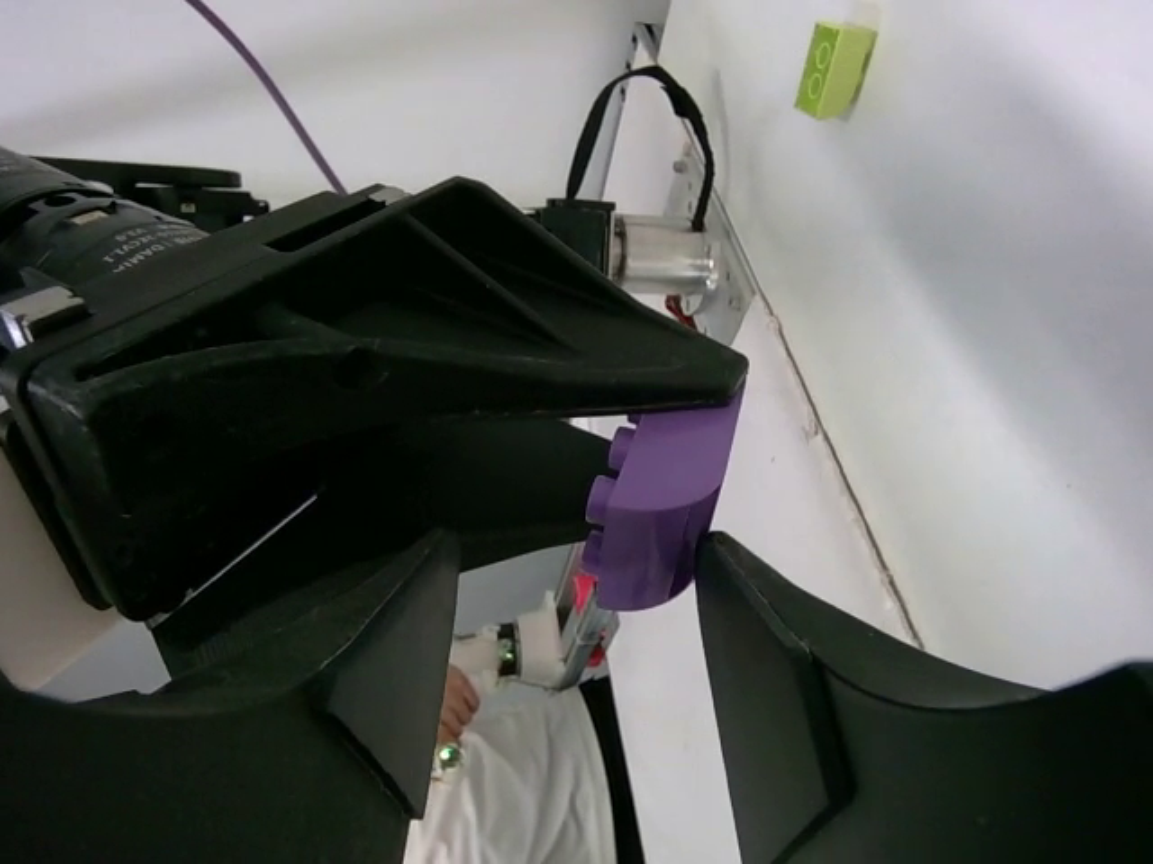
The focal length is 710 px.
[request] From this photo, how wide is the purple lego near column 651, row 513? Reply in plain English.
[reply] Approximately 0.9 inches.
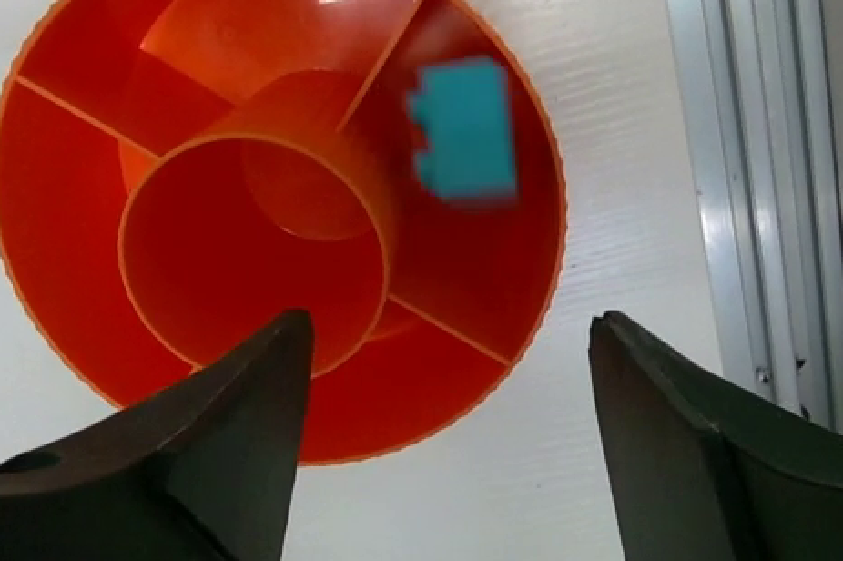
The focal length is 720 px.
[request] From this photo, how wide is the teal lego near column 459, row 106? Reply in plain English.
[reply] Approximately 0.9 inches.
